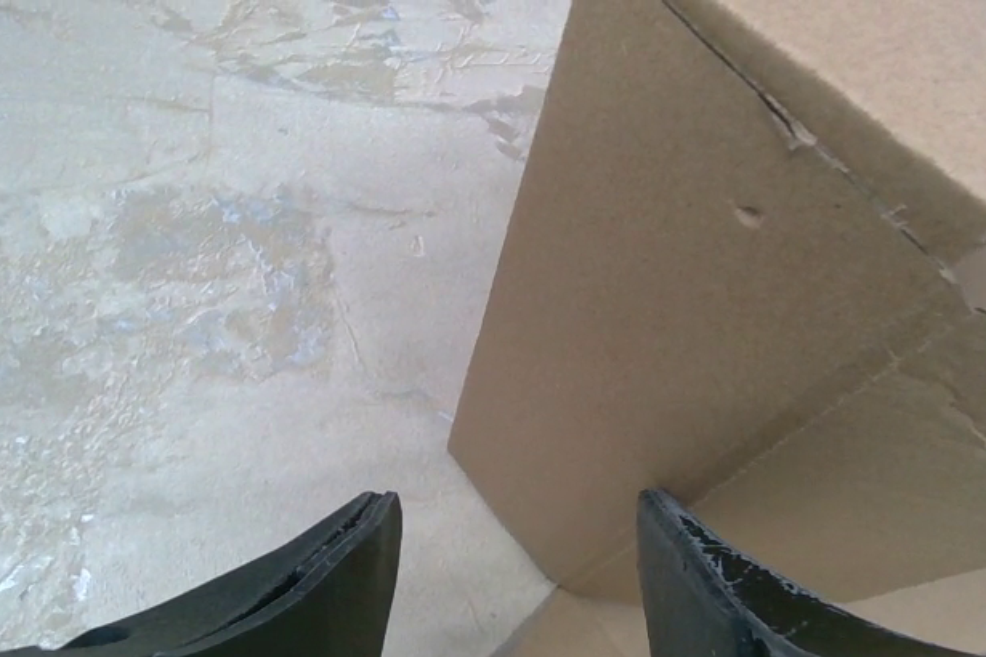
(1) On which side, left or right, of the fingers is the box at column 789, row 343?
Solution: The answer is right.
